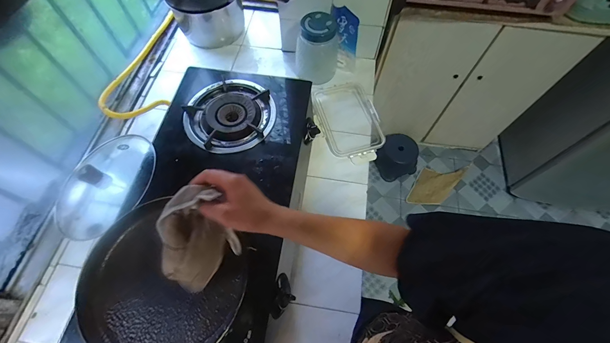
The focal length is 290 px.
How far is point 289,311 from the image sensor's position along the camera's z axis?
58.4 centimetres

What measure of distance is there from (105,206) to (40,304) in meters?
0.225

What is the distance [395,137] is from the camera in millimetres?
1386

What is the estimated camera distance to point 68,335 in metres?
0.506

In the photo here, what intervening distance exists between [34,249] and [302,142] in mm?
639

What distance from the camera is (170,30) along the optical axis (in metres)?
0.941

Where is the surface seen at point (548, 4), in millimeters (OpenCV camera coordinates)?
(733, -505, 861)

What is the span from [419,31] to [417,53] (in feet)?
0.359

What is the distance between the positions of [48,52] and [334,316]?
2.884 ft

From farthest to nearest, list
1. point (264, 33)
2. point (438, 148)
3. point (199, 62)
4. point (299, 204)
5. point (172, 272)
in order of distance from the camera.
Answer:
1. point (438, 148)
2. point (264, 33)
3. point (199, 62)
4. point (299, 204)
5. point (172, 272)

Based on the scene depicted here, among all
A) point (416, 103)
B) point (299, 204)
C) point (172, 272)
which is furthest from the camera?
point (416, 103)

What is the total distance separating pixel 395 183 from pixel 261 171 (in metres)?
1.004

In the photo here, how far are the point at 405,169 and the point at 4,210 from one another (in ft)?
4.659

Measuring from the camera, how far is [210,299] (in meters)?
0.505

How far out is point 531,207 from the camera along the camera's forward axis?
4.756 feet

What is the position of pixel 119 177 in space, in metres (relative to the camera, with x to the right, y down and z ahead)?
(-0.473, 0.016, 0.729)

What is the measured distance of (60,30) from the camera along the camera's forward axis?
684 mm

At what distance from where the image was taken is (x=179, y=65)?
89.5 centimetres

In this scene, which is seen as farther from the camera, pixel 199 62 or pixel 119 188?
pixel 199 62

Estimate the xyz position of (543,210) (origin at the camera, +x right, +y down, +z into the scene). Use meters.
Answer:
(1.204, 0.199, 1.441)

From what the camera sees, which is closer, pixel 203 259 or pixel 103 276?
pixel 203 259

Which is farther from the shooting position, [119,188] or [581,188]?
[581,188]

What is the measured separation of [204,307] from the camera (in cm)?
50.0
